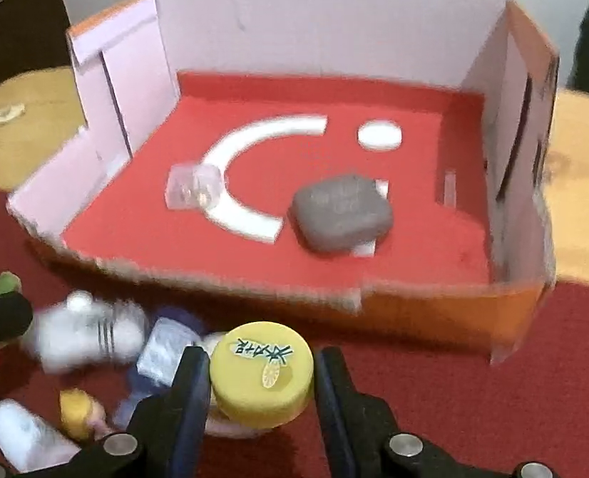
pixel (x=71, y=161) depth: 26.3 centimetres
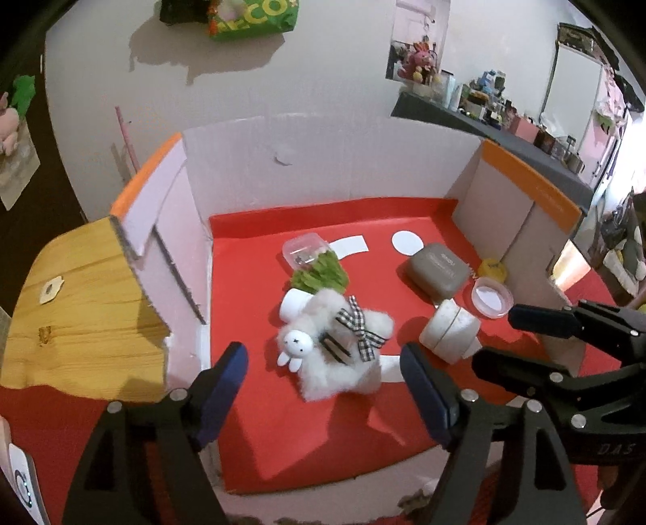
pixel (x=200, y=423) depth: 6.1 centimetres
